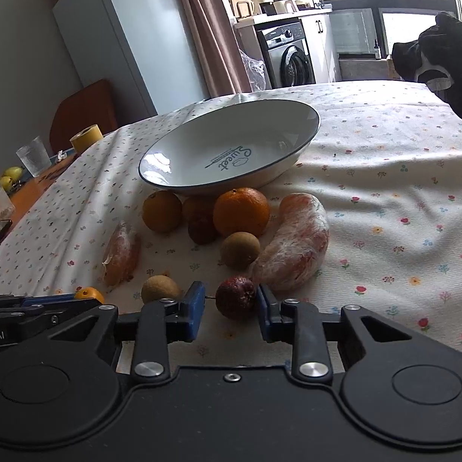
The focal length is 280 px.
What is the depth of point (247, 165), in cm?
29.5
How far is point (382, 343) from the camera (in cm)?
6.2
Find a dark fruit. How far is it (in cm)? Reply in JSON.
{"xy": [235, 297], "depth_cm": 15.6}
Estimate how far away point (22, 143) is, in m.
1.063
